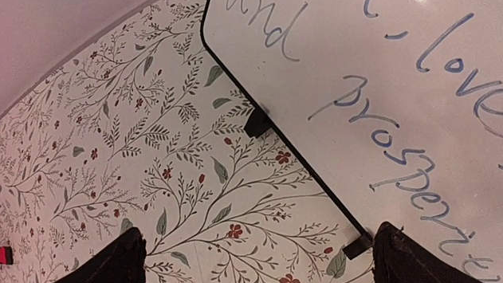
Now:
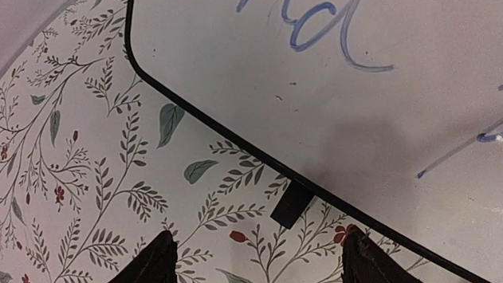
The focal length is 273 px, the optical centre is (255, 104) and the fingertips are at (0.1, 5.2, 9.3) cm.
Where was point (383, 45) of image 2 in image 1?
[296, 50]
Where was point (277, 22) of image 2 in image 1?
[261, 32]
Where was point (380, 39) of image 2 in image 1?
[295, 47]
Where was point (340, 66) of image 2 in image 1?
[281, 56]
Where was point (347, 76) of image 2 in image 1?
[282, 61]
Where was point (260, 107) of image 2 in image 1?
[251, 71]
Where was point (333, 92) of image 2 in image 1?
[278, 68]
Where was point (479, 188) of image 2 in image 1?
[337, 134]
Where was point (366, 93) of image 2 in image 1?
[289, 71]
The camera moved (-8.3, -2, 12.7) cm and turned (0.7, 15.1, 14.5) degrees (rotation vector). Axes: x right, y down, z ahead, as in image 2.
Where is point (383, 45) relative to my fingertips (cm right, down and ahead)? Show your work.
Same point in image 1: (296, 50)
Lens distortion: too large to triangulate
Estimated depth ≈ 9.0 cm
Right of the camera ≈ 4.7 cm
Down from the camera ≈ -2.2 cm
Offset = (right, down, depth) - fingertips = (4.7, -2.2, 9.0) - (0.1, 5.2, 9.3) = (4.6, -7.4, -0.3) cm
Would the fingertips close on that exact spot? no
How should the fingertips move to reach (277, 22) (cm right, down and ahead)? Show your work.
Same point in image 1: (261, 32)
Lens distortion: small
Corrected for the turn = (261, 32) rotated by (-0.7, -15.1, -14.5) degrees = (170, 43)
Shift in x = 170 - 277 = -107 px
Pixels from centre = 170 - 255 = -85 px
Depth = (focal length × move right - pixels from centre × move ahead) / shift = (273 × (-8.3) - (-85) × 12.7) / (-107) = (-2265.9 - (-1079.5)) / (-107) = -1186.4 / (-107) = 11.1 cm
Right of the camera ≈ 0.9 cm
Down from the camera ≈ -3.5 cm
Offset = (right, down, depth) - fingertips = (0.9, -3.5, 11.1) - (0.1, 5.2, 9.3) = (0.8, -8.7, 1.8) cm
Would the fingertips close on that exact spot? no
